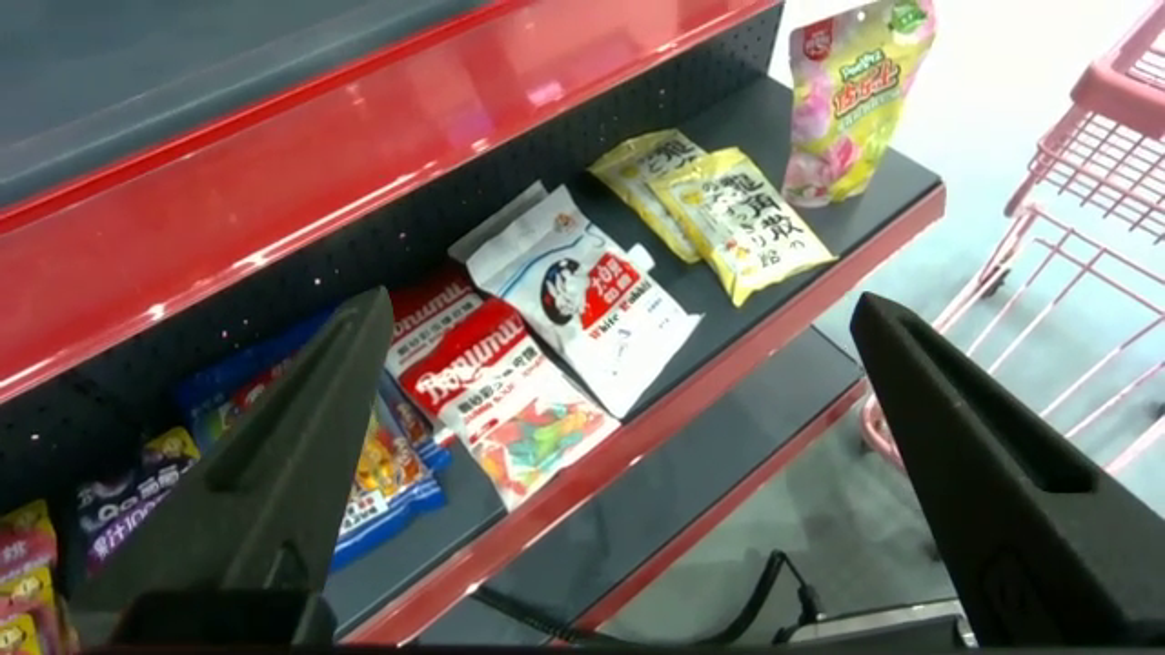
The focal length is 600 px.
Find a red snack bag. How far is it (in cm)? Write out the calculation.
Pixel: (486, 382)
Edge pixels: (446, 333), (563, 465)
Apparent span = √((563 − 446)² + (465 − 333)²) = 176 px
Real span ≈ 16.7 cm
Distance = focal length × real span ÷ apparent span = 600 × 16.7 ÷ 176 = 56.9 cm
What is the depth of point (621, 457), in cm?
56.9
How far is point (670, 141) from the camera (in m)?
0.739
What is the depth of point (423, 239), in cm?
65.3
